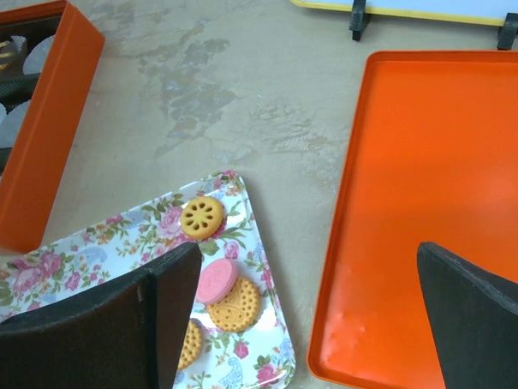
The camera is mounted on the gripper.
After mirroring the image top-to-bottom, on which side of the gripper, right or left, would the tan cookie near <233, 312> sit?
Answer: Left
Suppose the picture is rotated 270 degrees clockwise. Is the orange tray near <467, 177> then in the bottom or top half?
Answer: Top
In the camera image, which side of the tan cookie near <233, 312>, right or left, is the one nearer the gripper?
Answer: Right
